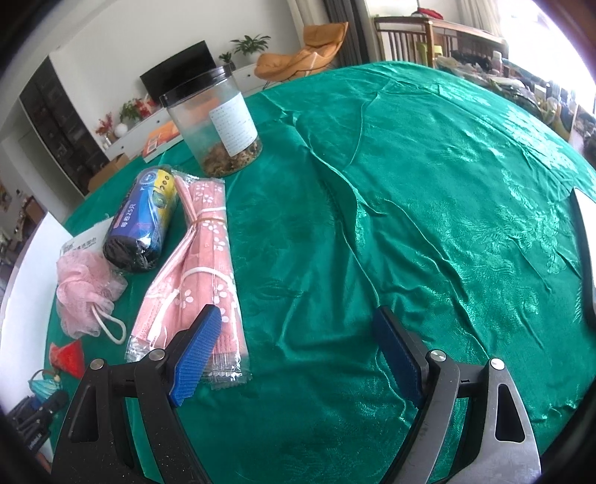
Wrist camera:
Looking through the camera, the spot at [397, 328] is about 8.8 cm away.
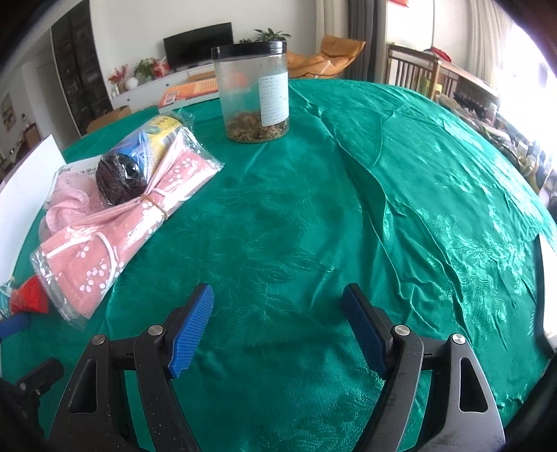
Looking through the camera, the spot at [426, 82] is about 123.5 cm away.
